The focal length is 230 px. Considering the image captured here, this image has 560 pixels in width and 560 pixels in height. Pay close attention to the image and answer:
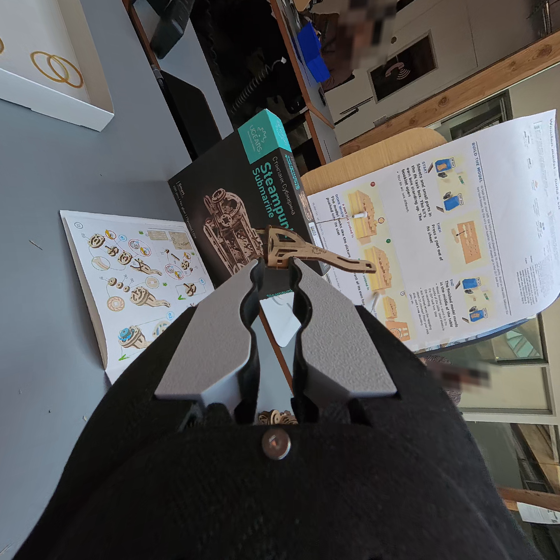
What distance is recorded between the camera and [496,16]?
2891 millimetres

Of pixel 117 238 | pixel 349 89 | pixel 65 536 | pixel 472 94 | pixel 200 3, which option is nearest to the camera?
pixel 65 536

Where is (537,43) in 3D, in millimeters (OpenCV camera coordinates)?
(1827, -1680, 1670)

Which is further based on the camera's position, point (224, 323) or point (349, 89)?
point (349, 89)

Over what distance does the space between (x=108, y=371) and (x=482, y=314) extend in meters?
0.492

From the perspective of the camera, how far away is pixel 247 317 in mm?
99

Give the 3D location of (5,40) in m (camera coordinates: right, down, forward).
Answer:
(-0.247, -0.216, 0.211)

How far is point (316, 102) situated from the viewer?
1.523 meters

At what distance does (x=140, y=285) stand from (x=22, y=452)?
146mm

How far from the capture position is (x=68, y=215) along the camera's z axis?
0.219 meters

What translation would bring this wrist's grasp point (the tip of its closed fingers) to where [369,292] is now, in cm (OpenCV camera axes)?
(14.4, 3.2, 22.1)

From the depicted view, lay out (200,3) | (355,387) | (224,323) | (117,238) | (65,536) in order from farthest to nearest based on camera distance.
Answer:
(200,3) → (117,238) → (224,323) → (355,387) → (65,536)

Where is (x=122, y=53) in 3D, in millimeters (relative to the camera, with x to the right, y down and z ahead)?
(-212, -305, 317)

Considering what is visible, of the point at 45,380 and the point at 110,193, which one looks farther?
the point at 110,193

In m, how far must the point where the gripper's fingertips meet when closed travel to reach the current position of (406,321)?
0.316

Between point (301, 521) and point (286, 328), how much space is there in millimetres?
463

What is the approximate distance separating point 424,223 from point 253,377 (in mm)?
365

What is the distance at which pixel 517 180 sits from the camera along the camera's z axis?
33.3 centimetres

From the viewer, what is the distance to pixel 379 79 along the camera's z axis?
3.562 metres

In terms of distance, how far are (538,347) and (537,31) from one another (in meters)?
4.136

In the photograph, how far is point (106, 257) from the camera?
232 mm

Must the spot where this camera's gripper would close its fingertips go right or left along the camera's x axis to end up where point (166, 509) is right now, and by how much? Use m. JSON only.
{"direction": "left", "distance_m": 0.019}

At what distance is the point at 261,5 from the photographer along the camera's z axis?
140.4 cm

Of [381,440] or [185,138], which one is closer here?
[381,440]

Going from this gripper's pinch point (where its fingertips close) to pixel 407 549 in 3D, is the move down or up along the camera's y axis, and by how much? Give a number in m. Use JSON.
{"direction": "down", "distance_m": 0.056}

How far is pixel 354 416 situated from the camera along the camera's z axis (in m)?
0.062

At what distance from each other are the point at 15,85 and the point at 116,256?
15.1cm
